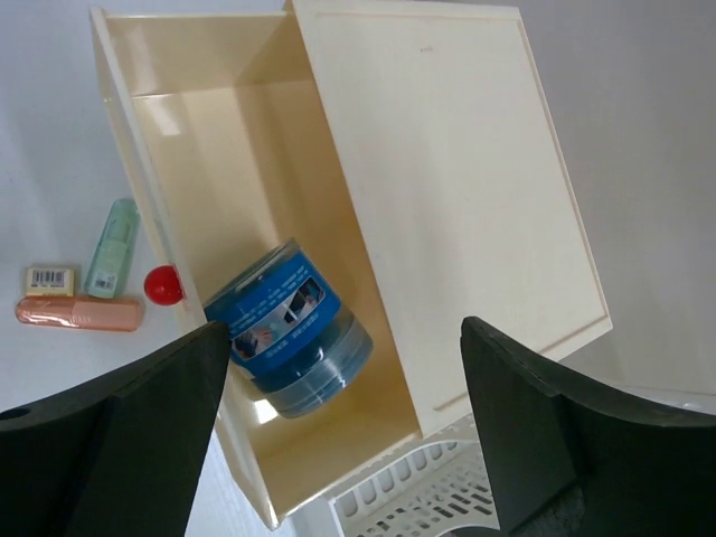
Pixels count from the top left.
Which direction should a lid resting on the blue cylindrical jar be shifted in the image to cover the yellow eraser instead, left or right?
Left.
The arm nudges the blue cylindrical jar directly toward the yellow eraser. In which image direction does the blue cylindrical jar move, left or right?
Left.
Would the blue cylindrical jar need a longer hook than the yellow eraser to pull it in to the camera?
No.
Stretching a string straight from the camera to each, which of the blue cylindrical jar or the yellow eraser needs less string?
The blue cylindrical jar.
